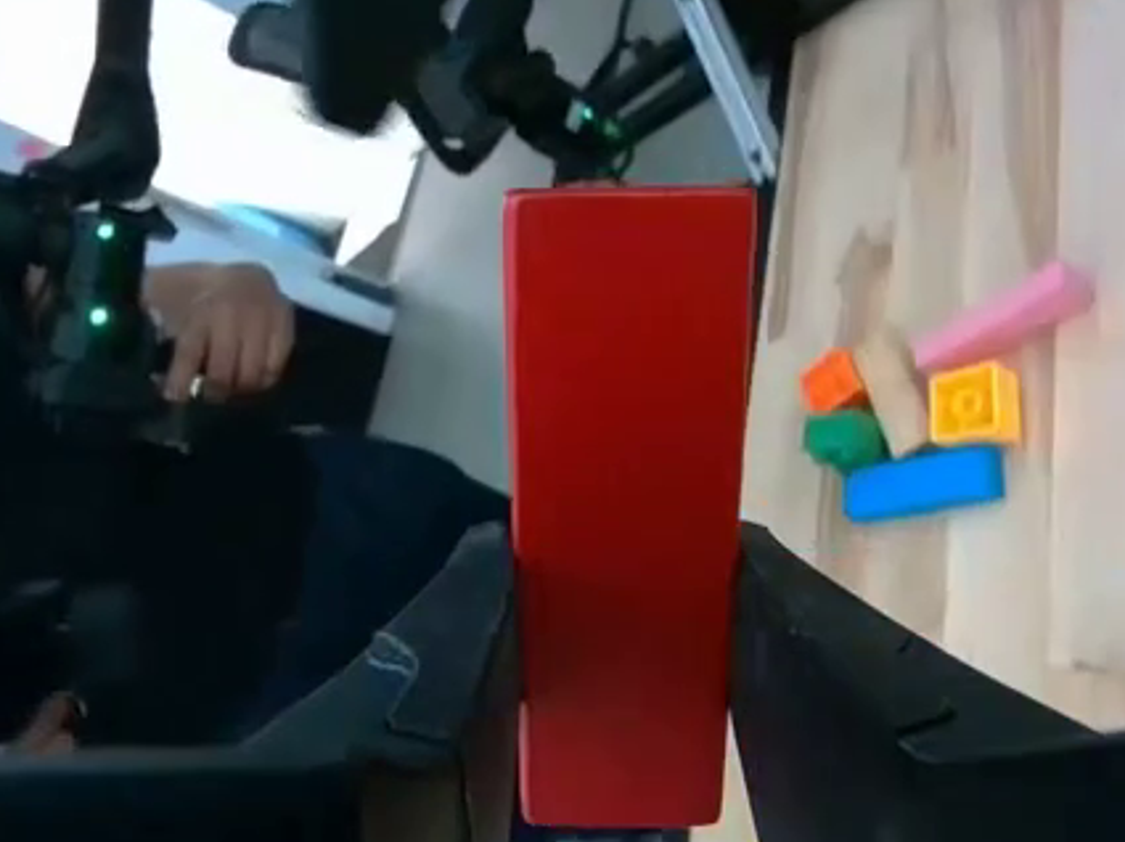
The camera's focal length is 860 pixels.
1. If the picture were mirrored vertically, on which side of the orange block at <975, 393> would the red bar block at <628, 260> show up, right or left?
left
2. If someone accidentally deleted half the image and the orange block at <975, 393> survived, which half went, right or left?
left
